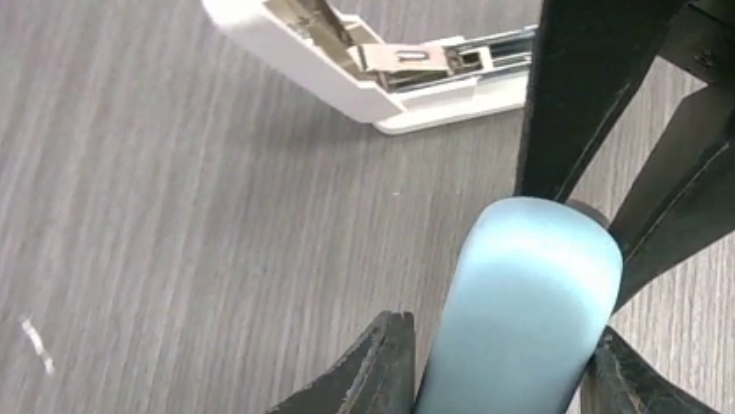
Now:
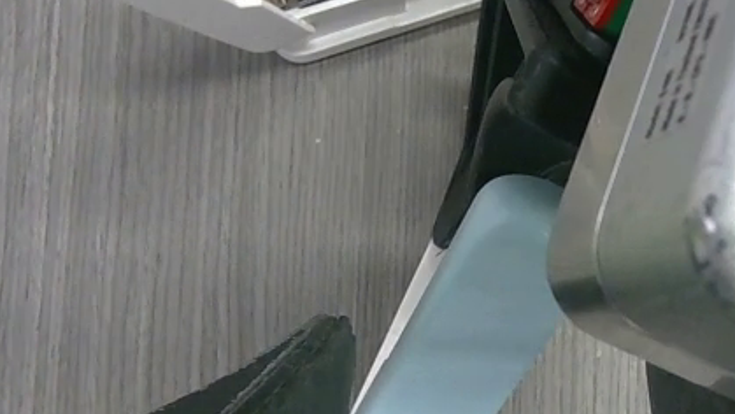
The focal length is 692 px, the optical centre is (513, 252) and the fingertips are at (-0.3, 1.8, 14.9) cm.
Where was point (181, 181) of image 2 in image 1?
[289, 215]
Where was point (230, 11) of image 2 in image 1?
[353, 90]
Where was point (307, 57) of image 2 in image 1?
[397, 130]
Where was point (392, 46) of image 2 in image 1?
[460, 128]
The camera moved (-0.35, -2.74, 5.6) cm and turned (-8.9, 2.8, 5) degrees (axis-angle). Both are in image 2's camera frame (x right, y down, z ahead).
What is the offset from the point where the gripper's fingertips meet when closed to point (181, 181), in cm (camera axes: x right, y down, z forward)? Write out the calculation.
Same point in image 1: (289, 215)
Lens distortion: small
Corrected for the turn = (289, 215) rotated by (8.9, -2.8, -5) degrees = (239, 126)
Shift in x = 239 - 181 = 58 px
Pixels from centre = 239 - 513 = -274 px
Depth = (focal length × move right - pixels from centre × move ahead) / shift = (692 × (-0.35) - (-274) × 5.6) / 58 = (-242.2 - (-1534.4)) / 58 = 1292.2 / 58 = 22.3 cm
Right of the camera ≈ -10.8 cm
Down from the camera ≈ -2.3 cm
Offset = (right, down, depth) - fingertips = (-10.8, -2.3, 22.3) - (-0.3, 1.8, 14.9) = (-10.5, -4.1, 7.4) cm
If I closed now, would that point be between the fingertips? no
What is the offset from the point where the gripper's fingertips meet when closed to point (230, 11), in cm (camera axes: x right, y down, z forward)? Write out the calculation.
Same point in image 1: (353, 90)
Lens distortion: small
Corrected for the turn = (353, 90) rotated by (8.9, -2.8, -5) degrees = (289, -14)
Shift in x = 289 - 230 = 59 px
Pixels from centre = 289 - 513 = -224 px
Depth = (focal length × move right - pixels from centre × move ahead) / shift = (692 × (-0.35) - (-224) × 5.6) / 59 = (-242.2 - (-1254.4)) / 59 = 1012.2 / 59 = 17.2 cm
Right of the camera = (x - centre x) × depth / focal length = (230 - 513) × 17.2 / 692 = -7.0 cm
Down from the camera = (y - centre y) × depth / focal length = (11 - 252) × 17.2 / 692 = -6.0 cm
Offset = (right, down, depth) - fingertips = (-7.0, -6.0, 17.2) - (-0.3, 1.8, 14.9) = (-6.7, -7.8, 2.3) cm
If I closed now, would that point be between the fingertips? no
